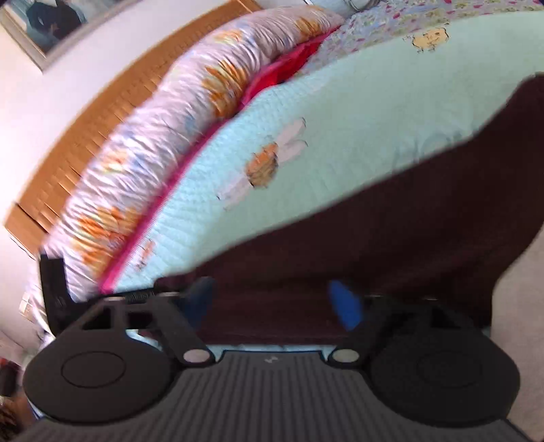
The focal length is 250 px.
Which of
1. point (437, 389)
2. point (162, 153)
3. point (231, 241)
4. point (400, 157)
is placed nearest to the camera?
point (437, 389)

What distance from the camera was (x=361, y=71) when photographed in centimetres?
40.6

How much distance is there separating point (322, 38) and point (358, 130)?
0.930 meters

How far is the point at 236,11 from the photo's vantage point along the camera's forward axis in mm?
1063

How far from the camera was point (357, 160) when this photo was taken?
246 millimetres

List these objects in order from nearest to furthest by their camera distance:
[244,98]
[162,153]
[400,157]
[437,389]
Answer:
1. [437,389]
2. [400,157]
3. [162,153]
4. [244,98]

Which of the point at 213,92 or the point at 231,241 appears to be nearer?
the point at 231,241

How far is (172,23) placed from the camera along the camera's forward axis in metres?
1.019

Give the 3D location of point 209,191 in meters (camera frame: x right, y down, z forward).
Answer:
(-0.125, -0.060, 0.478)

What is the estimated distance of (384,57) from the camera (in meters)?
0.386

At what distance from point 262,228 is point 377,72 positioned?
0.336 m

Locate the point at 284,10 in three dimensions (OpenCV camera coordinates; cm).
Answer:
(4.4, -91.7, 81.4)

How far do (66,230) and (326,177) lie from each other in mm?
606

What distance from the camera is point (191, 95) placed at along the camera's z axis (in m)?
0.601

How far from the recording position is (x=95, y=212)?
49.7cm

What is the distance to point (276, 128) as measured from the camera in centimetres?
46.7

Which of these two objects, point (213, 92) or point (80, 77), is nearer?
point (213, 92)

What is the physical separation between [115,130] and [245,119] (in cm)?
40.0

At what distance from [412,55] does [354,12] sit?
1948 millimetres

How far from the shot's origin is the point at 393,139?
229 millimetres

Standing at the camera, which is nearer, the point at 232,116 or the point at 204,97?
the point at 204,97

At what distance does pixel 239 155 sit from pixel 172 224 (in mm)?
198

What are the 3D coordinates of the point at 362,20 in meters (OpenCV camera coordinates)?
(0.393, -0.901, 0.810)
